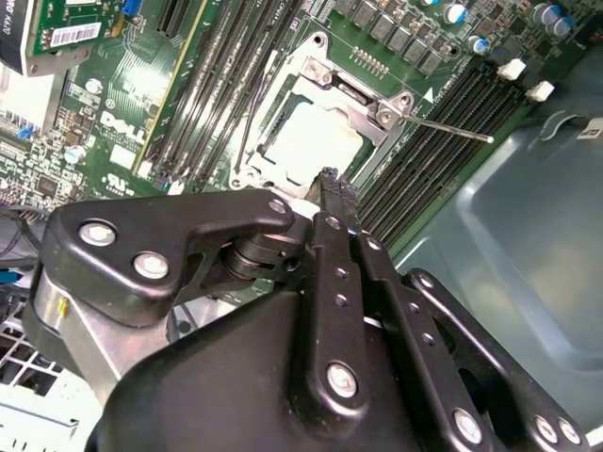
* **pixel (428, 285) depth:** 12 cm.
* **pixel (524, 373) depth value:** 9 cm.
* **point-to-point distance pixel (428, 285)–pixel (524, 373):** 3 cm.
* **pixel (541, 77) ↔ pixel (516, 46) distance:** 2 cm.
* **camera range to pixel (508, 201):** 20 cm.
* **depth order pixel (516, 46) vs pixel (107, 146) - farther:** Pixel (107, 146).
